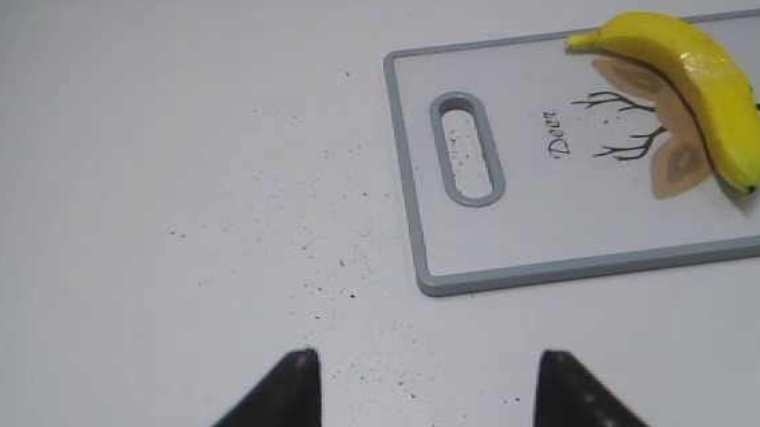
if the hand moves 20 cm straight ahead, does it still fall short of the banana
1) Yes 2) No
1)
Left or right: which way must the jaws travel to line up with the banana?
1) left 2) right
2)
